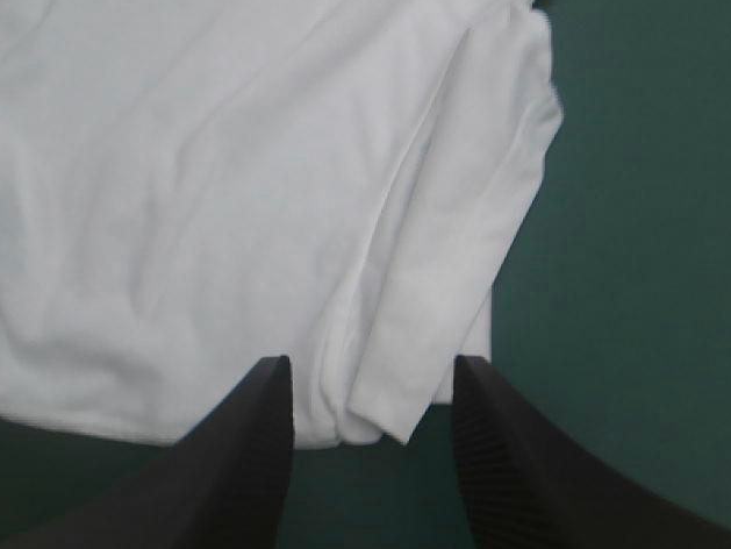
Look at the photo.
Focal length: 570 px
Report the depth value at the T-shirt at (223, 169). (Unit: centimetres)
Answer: 29.0 centimetres
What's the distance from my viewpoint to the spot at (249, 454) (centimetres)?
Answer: 8.8 centimetres
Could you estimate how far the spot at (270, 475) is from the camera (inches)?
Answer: 4.0 inches
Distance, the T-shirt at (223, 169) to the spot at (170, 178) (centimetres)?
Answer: 2.8 centimetres
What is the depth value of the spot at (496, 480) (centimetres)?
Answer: 9.0 centimetres
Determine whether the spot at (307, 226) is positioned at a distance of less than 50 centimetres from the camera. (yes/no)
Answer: yes
